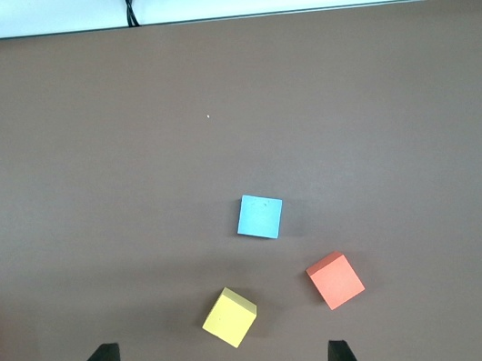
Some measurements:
Taking the yellow block @ (x=232, y=315) as the reference point, is the orange cube @ (x=335, y=279) to the right or to the left in the picture? right
Which way must the blue block @ (x=260, y=213) move to reach the orange cube @ (x=335, y=279), left or right? right
Based on the photo, is the yellow block @ (x=232, y=315) narrow enough to grip with fingers that open to 30 millimetres? Write 1 for yes and 0 for no. 0
Can you confirm whether the blue block @ (x=260, y=213) is narrower than 110 millimetres? Write 1 for yes and 0 for no. 1
For reaching the blue block @ (x=260, y=213), does the orange cube @ (x=335, y=279) go up or down in the picture? up
With respect to the blue block @ (x=260, y=213), does the yellow block @ (x=232, y=315) appear down or up in the frame? down
